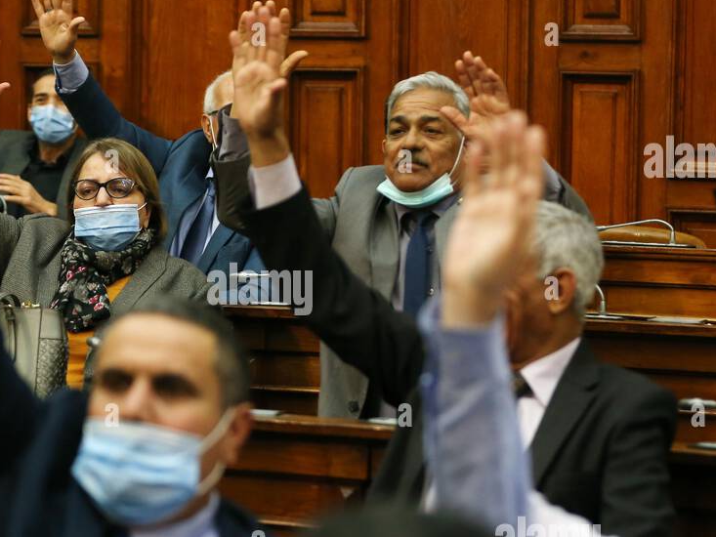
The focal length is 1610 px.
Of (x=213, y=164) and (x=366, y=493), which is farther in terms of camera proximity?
(x=213, y=164)

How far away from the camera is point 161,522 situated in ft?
6.49

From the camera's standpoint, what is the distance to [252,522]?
2074mm

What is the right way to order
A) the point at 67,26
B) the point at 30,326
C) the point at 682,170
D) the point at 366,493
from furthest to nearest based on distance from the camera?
the point at 682,170, the point at 67,26, the point at 30,326, the point at 366,493

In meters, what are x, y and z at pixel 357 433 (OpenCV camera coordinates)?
(0.00, 0.31, 3.08)

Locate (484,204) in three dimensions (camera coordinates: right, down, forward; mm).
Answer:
(133, -67, 1718)

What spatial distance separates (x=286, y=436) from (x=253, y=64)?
723 millimetres

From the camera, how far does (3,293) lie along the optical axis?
13.3 feet

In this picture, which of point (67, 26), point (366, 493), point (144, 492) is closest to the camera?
point (144, 492)

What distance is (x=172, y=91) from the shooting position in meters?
6.39

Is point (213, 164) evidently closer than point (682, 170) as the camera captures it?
Yes

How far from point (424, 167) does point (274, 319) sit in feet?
1.75

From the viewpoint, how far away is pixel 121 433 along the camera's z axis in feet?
6.40

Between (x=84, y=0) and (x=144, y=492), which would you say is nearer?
(x=144, y=492)

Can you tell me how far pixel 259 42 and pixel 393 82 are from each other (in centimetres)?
334

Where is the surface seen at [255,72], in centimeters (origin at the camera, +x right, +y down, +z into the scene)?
(-19, -36, 296)

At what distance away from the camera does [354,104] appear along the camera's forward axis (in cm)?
634

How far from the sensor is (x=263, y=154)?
287cm

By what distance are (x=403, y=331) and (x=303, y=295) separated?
0.21m

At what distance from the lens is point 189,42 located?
6392mm

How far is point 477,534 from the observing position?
3.99 feet

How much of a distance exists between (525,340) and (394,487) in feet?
1.24

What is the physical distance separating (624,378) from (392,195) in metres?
1.37
